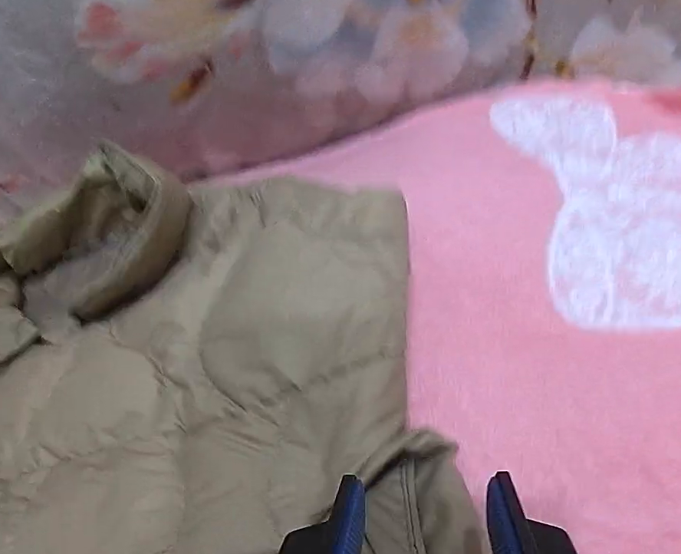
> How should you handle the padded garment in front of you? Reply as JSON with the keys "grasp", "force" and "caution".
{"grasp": "pinch a fold or edge of the fabric between both fingers", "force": "gentle but firm enough that the smooth fabric doesn't slip", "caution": "avoid catching the pink fabric underneath and lift slowly so the seams aren't strained"}
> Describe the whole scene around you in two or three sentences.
A khaki padded garment with a stand-up collar is spread out on the left, on top of a soft pink fabric that has a white shape on it at the right. Behind them is a greyish and pink surface printed with blurry flowers. The two dark fingers of my gripper, with blue inner faces, reach in from the bottom near the garment's edge.
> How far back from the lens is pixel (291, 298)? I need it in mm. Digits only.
222
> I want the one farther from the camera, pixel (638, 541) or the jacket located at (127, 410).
jacket located at (127, 410)
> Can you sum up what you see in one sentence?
A khaki quilted garment lies on a pink fabric with a white design, with floral-patterned material behind it and the tips of my gripper at the bottom of the view.
